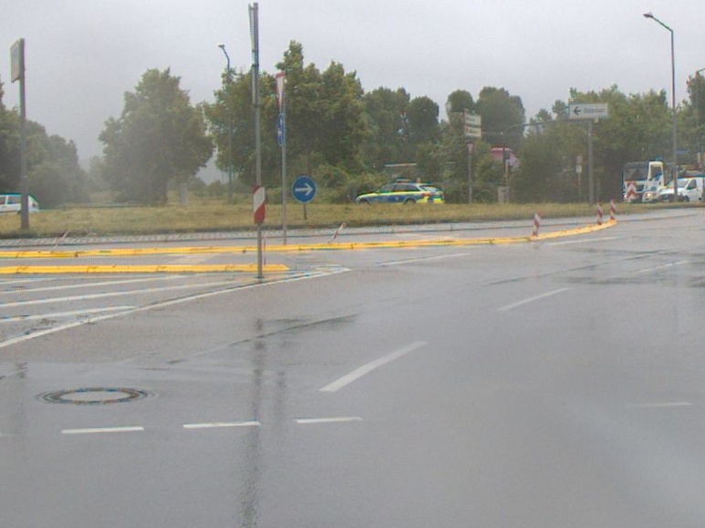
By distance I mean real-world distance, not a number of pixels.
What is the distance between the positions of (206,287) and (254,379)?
223cm

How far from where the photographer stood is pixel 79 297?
18024 millimetres

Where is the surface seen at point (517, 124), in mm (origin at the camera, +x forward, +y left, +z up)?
(45309, -5111, 4114)

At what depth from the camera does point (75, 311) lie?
16.4 meters

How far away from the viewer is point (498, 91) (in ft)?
149

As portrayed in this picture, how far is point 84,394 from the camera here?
404 inches

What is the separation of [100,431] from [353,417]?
4.98 ft

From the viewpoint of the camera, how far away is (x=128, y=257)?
2600 cm

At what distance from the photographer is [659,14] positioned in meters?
44.1

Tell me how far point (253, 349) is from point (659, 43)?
26.8m

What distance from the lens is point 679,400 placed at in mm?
9756

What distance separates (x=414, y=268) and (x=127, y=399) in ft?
40.9

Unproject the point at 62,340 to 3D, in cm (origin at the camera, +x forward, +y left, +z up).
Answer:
(1354, 257, -64)

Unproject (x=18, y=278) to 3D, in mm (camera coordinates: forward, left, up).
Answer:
(21322, 4652, -177)

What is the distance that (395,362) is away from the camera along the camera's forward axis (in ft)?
39.4

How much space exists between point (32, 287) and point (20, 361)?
291 inches

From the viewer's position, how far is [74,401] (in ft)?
32.7

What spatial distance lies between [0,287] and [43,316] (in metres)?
4.12
